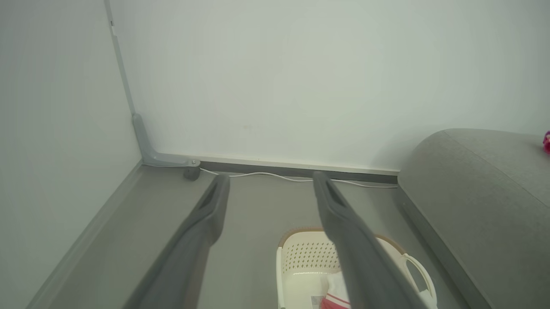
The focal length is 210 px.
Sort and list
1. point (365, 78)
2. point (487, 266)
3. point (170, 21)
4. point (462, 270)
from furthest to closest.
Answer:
point (365, 78) → point (170, 21) → point (462, 270) → point (487, 266)

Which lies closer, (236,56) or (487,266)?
(487,266)

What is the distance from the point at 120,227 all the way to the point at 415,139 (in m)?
1.067

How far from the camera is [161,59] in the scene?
0.620 metres

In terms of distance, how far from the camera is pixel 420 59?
63.0 centimetres

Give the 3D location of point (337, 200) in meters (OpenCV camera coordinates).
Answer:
(0.026, 0.015, 0.088)

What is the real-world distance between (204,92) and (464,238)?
82.8 cm

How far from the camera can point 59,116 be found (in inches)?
16.72

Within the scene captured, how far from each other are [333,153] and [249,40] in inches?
19.90

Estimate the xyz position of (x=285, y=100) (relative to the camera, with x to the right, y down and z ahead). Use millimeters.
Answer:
(32, -213, 708)

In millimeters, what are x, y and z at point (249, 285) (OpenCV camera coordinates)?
(-65, 303, 513)

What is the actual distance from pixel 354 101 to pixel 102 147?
0.782m

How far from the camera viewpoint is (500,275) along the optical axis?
15.52 inches

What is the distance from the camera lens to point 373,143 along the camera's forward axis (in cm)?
81.8

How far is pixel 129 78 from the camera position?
642mm

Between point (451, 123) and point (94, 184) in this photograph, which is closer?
point (94, 184)

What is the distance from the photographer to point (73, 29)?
0.425 meters

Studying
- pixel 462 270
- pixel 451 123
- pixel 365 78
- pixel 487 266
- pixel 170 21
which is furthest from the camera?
pixel 451 123

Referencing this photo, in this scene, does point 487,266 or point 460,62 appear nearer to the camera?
point 487,266

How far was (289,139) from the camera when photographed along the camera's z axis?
79.7 centimetres

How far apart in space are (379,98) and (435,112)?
0.758 ft

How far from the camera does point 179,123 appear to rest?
749 millimetres

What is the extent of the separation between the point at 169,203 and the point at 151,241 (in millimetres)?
147
